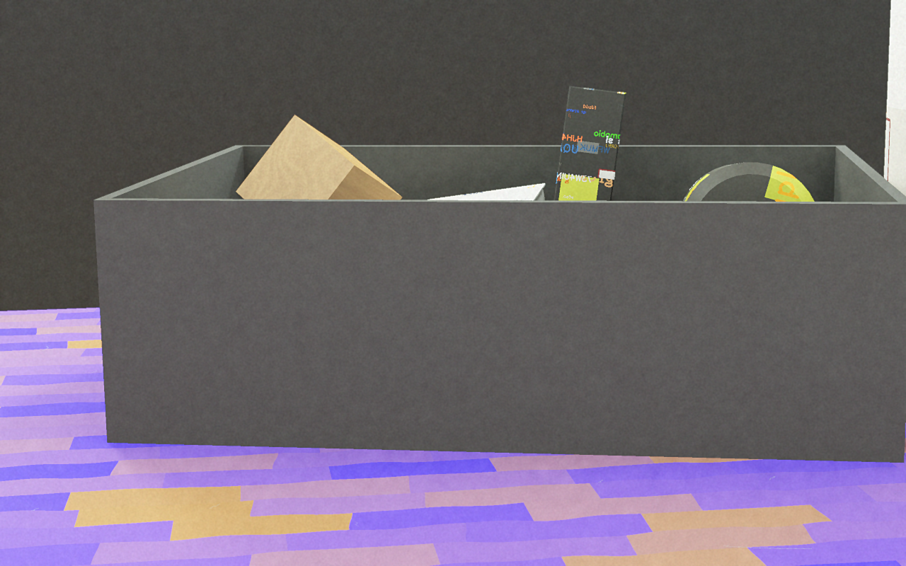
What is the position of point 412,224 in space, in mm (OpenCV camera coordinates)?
(-19, -27, 725)

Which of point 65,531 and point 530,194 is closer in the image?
point 65,531

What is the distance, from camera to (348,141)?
1433 mm

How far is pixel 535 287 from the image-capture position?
2.374 feet

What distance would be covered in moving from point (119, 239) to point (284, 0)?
27.51 inches

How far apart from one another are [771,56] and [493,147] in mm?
583

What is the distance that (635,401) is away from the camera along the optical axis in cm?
72.8

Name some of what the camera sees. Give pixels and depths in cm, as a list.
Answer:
- box (589, 144): 85.1 cm

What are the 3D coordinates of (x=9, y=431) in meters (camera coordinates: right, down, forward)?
(-0.224, 0.075, 0.787)

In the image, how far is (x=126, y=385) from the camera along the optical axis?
75.8cm

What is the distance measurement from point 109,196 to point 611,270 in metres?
0.245

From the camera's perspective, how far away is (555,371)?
2.395 ft

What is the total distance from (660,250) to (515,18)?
754 mm

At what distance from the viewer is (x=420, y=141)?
144.2 centimetres

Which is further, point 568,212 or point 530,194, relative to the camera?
point 530,194

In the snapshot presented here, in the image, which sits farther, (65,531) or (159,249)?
(159,249)

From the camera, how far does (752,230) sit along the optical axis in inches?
27.81

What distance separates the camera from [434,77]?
56.38 inches
